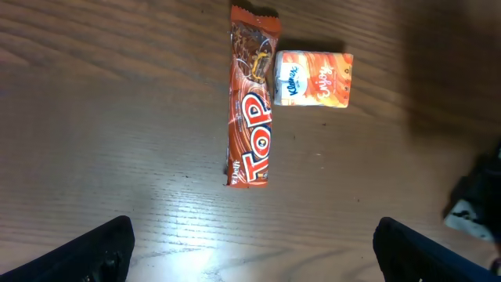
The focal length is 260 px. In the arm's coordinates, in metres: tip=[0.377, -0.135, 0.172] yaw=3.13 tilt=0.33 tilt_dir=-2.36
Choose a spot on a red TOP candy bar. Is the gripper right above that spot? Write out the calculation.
Red TOP candy bar: at (250, 118)
Spot straight below the gripper: (210, 136)
Gap right in the picture ~ 0.037 m
Gap up in the picture ~ 0.021 m
Picture right, in the arm's axes = (cos(yaw), sin(yaw)) = (cos(3.13), sin(3.13)) = (-1.000, 0.012)
Picture up, in the arm's axes = (-sin(yaw), cos(yaw)) = (-0.012, -1.000)
Move = gap right * picture right + gap up * picture up = 0.037 * (-1.000, 0.012) + 0.021 * (-0.012, -1.000) = (-0.037, -0.021) m
New position = tip + move = (0.377, -0.135) + (-0.037, -0.021) = (0.340, -0.156) m
Distance to move = sqrt((-0.037)**2 + (-0.021)**2) = 0.043 m
Lined up (within 0.02 m)? 0.043 >= 0.02, so no
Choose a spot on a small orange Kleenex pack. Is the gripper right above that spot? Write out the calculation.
Small orange Kleenex pack: at (313, 79)
Spot straight below the gripper: (210, 136)
Gap right in the picture ~ 0.095 m
Gap up in the picture ~ 0.059 m
Picture right, in the arm's axes = (cos(yaw), sin(yaw)) = (cos(3.13), sin(3.13)) = (-1.000, 0.012)
Picture up, in the arm's axes = (-sin(yaw), cos(yaw)) = (-0.012, -1.000)
Move = gap right * picture right + gap up * picture up = 0.095 * (-1.000, 0.012) + 0.059 * (-0.012, -1.000) = (-0.096, -0.058) m
New position = tip + move = (0.377, -0.135) + (-0.096, -0.058) = (0.281, -0.193) m
Distance to move = sqrt((-0.096)**2 + (-0.058)**2) = 0.112 m
Lined up (within 0.02 m)? 0.112 >= 0.02, so no
